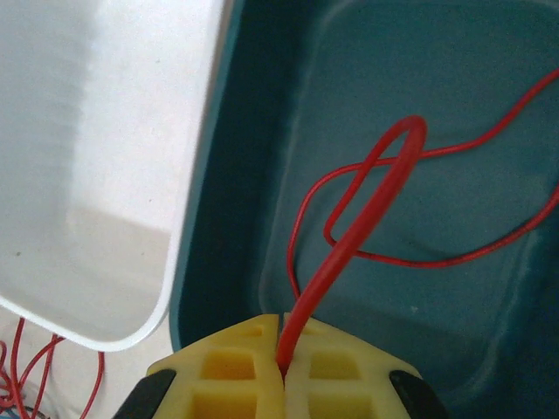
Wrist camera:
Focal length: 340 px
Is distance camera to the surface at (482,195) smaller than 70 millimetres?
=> no
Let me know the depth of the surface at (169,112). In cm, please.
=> 23.3
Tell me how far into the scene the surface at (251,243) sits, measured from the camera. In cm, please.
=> 20.4
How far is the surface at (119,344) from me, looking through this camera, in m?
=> 0.172
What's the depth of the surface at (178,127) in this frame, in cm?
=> 23.0
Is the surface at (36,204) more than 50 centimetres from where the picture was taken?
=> no
